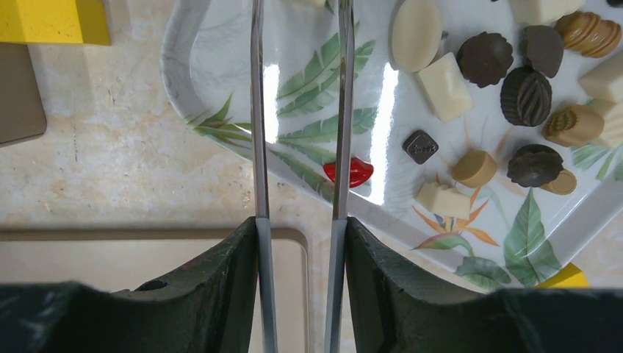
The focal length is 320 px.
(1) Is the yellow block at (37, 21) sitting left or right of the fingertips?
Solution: left
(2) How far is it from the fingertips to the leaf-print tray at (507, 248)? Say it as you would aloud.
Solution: eighteen centimetres
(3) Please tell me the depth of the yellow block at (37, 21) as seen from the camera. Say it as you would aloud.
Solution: seventeen centimetres
